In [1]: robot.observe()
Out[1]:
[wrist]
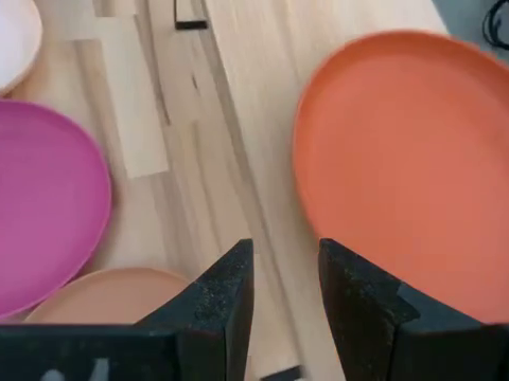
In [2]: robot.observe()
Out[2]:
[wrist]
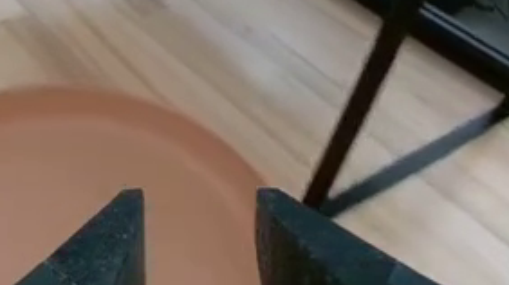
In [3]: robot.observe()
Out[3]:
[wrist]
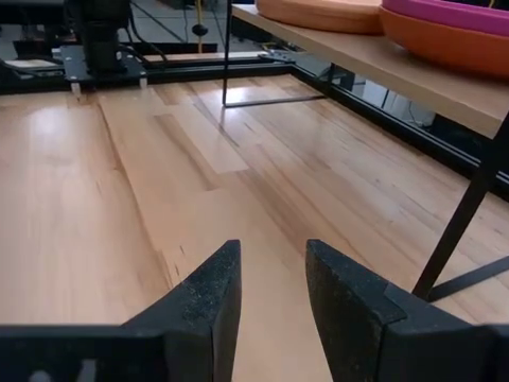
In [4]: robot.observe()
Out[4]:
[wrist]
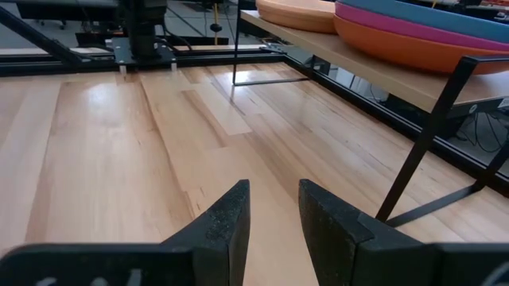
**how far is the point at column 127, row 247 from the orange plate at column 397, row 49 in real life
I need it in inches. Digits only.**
10.9

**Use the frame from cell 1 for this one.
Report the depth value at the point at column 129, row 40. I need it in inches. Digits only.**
15.7

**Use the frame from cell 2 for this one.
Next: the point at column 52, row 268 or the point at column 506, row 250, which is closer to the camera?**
point at column 52, row 268

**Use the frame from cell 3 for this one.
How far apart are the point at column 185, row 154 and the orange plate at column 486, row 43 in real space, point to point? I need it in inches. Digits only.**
12.2

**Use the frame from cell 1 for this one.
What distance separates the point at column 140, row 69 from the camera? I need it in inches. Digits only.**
15.3

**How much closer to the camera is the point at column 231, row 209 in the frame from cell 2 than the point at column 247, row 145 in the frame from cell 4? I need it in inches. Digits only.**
3.5

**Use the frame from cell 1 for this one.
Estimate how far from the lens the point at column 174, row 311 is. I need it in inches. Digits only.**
2.5

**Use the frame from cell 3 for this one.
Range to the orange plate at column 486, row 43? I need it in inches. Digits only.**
8.7

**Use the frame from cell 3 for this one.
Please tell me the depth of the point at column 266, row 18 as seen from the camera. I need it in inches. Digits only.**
16.0

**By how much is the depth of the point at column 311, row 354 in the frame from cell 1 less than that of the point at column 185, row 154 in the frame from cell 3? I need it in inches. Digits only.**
4.1

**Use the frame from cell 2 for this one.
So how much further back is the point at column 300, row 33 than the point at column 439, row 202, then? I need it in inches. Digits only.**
4.0

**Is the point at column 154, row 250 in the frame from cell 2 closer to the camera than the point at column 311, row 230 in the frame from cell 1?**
yes

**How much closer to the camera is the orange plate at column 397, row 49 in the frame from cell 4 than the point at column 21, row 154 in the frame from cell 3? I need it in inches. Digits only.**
5.7

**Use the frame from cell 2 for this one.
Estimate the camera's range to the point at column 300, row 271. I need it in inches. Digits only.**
3.4

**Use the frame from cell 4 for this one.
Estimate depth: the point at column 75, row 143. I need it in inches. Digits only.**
13.5

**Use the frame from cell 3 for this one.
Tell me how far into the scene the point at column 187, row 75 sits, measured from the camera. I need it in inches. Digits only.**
25.0

